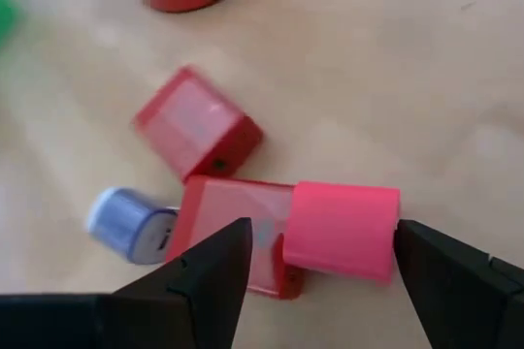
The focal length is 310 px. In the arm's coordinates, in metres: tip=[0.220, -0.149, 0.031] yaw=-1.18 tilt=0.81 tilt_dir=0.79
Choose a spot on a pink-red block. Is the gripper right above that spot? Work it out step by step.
Pink-red block: pixel (341, 233)
Where the gripper would land: (322, 229)
Error right in the image ~ 0.008 m
Error up in the image ~ -0.002 m
Image right, in the arm's axes = (cos(yaw), sin(yaw)) = (cos(-1.18), sin(-1.18)) = (0.381, -0.925)
Image up, in the arm's axes = (-sin(yaw), cos(yaw)) = (0.925, 0.381)
Move = error right * image right + error up * image up = 0.008 * (0.381, -0.925) + (-0.002) * (0.925, 0.381) = (0.001, -0.008) m
New position = tip + move = (0.220, -0.149) + (0.001, -0.008) = (0.221, -0.157) m
Length of the move = sqrt(0.001**2 + (-0.008)**2) = 0.008 m
Lined up (within 0.02 m)? 0.008 < 0.02, so yes
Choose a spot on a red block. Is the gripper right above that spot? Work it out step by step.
Red block: pixel (263, 215)
Where the gripper would land: (322, 229)
Error right in the image ~ -0.024 m
Error up in the image ~ 0.008 m
Image right, in the arm's axes = (cos(yaw), sin(yaw)) = (cos(-1.18), sin(-1.18)) = (0.381, -0.925)
Image up, in the arm's axes = (-sin(yaw), cos(yaw)) = (0.925, 0.381)
Move = error right * image right + error up * image up = -0.024 * (0.381, -0.925) + 0.008 * (0.925, 0.381) = (-0.002, 0.025) m
New position = tip + move = (0.220, -0.149) + (-0.002, 0.025) = (0.218, -0.124) m
Length of the move = sqrt((-0.002)**2 + 0.025**2) = 0.025 m
Lined up (within 0.02 m)? 0.025 >= 0.02, so no
